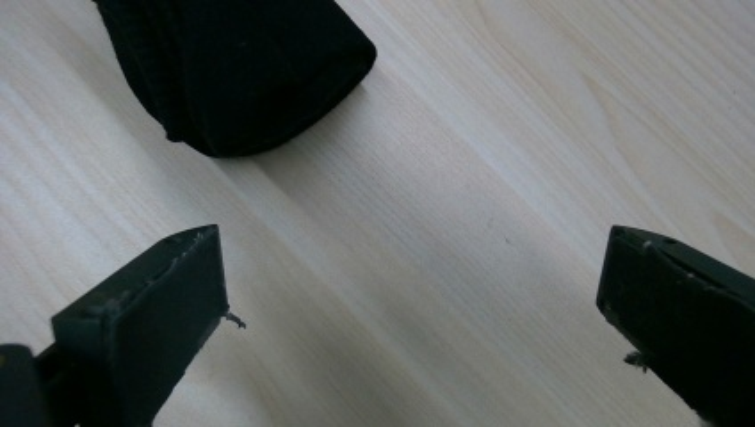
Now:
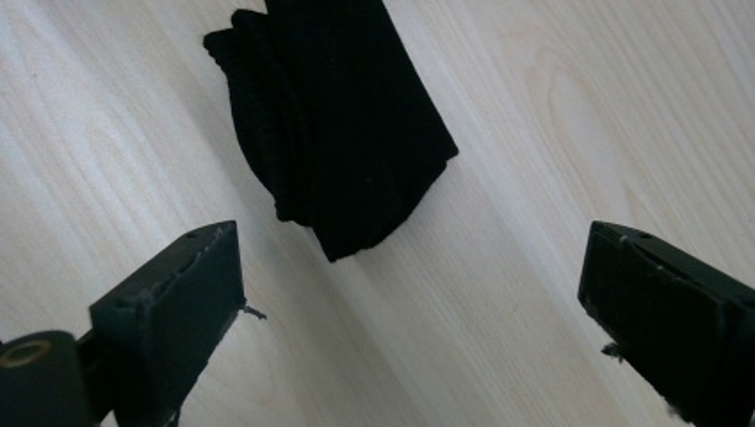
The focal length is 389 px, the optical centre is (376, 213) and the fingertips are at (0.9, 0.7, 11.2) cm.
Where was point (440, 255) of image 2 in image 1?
[387, 176]
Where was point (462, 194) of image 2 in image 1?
[399, 109]
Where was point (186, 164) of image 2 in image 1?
[73, 122]
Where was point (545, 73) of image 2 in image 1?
out of view
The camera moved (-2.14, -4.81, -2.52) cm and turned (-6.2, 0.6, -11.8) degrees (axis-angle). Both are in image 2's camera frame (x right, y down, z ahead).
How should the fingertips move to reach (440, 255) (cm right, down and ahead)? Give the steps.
Match in image 1: (387, 176)
Lens distortion: small
Without the rotation = (387, 176) rotated by (6.2, -0.6, 11.8) degrees = (395, 136)
Disparity in y = 136 - 255 = -119 px
Pixels from centre = 136 - 213 = -77 px
Depth = (focal length · move down - pixels from centre · move ahead) / disparity = (389 · (-4.81) - (-77) · (-2.52)) / (-119) = (-1871.09 - 194.04) / (-119) = -2065.13 / (-119) = 17.4 cm
Right of the camera = (x - centre x) · depth / focal length = (440 - 376) · 17.4 / 389 = 2.9 cm
Down from the camera = (y - centre y) · depth / focal length = (255 - 213) · 17.4 / 389 = 1.9 cm
Offset = (right, down, depth) - fingertips = (2.9, 1.9, 17.4) - (0.9, 0.7, 11.2) = (2.0, 1.2, 6.2) cm
Between the fingers? no
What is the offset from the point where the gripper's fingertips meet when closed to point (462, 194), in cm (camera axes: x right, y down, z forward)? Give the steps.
Match in image 1: (399, 109)
Lens distortion: small
Without the rotation = (399, 109) rotated by (6.2, -0.6, 11.8) degrees = (422, 70)
Disparity in y = 70 - 194 = -124 px
Pixels from centre = 70 - 213 = -143 px
Depth = (focal length · move down - pixels from centre · move ahead) / disparity = (389 · (-4.81) - (-143) · (-2.52)) / (-124) = (-1871.09 - 360.36) / (-124) = -2231.45 / (-124) = 18.0 cm
Right of the camera = (x - centre x) · depth / focal length = (462 - 376) · 18.0 / 389 = 4.0 cm
Down from the camera = (y - centre y) · depth / focal length = (194 - 213) · 18.0 / 389 = -0.9 cm
Offset = (right, down, depth) - fingertips = (4.0, -0.9, 18.0) - (0.9, 0.7, 11.2) = (3.1, -1.6, 6.8) cm
Between the fingers? no
